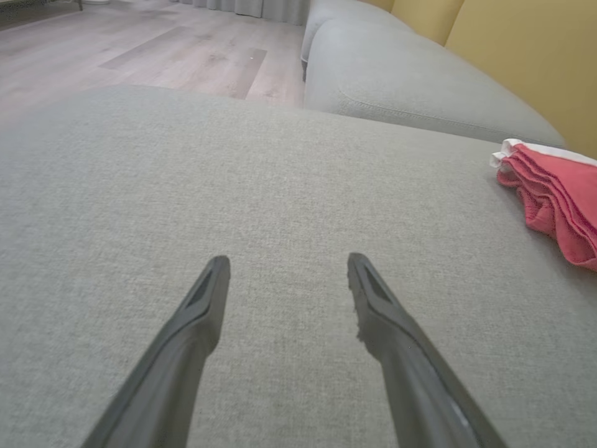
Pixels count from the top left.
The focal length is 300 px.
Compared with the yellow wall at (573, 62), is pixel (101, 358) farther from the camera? no
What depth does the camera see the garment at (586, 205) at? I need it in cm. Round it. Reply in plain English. The range from the camera to the garment at (586, 205) is 23 cm.
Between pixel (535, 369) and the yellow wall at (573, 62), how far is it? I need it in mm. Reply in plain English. Taking depth into account, the yellow wall at (573, 62) and pixel (535, 369) are 934 mm apart.
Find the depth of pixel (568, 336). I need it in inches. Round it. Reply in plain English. The distance from the camera to pixel (568, 336) is 8 in.
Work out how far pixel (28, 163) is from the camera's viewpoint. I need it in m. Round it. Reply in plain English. From the viewpoint of this photo, pixel (28, 163) is 0.24 m away.
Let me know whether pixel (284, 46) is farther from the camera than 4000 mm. no
